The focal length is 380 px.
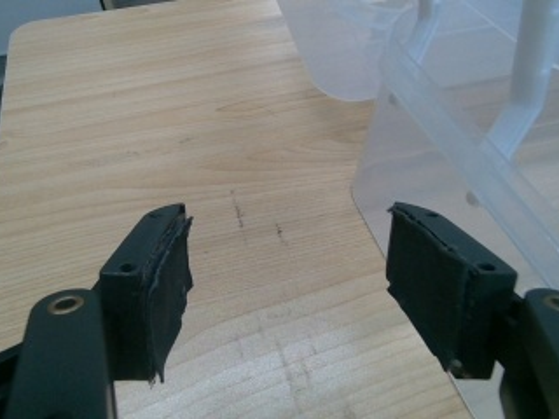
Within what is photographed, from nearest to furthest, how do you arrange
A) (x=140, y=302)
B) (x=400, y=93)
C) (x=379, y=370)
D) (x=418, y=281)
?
(x=140, y=302), (x=418, y=281), (x=400, y=93), (x=379, y=370)

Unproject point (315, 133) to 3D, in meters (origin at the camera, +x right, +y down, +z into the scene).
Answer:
(0.026, -0.056, 0.281)

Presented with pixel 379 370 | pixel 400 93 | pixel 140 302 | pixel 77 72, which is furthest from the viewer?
pixel 77 72

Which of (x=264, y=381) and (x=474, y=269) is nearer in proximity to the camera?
(x=474, y=269)

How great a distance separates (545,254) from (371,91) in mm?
186

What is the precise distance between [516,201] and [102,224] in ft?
0.686

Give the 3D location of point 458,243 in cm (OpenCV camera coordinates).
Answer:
(3.8, 0.7, 8.3)

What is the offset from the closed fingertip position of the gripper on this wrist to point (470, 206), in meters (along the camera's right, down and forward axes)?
(0.073, -0.008, 0.038)

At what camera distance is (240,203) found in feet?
0.789

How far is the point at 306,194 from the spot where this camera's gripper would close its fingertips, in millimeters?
135

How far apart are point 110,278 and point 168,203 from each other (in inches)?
6.88

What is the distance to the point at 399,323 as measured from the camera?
201mm

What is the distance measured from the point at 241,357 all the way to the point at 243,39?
0.284 metres

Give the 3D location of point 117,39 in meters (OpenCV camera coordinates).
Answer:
(-0.151, -0.159, 0.341)

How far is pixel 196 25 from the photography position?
360 mm

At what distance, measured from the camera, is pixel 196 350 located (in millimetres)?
186

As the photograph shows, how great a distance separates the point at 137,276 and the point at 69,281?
16.4 cm

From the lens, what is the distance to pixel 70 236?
0.219 meters

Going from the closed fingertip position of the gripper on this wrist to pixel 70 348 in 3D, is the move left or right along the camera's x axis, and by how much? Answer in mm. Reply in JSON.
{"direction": "left", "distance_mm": 32}

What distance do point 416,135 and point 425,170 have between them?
0.016 m

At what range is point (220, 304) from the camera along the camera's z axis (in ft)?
0.658

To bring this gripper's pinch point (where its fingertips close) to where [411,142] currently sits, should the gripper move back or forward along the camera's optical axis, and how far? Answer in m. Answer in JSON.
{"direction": "forward", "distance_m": 0.064}

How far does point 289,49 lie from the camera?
34.3 centimetres

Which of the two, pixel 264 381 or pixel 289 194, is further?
pixel 289 194

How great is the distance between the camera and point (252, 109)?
11.57 inches

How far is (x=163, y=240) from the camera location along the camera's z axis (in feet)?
0.272
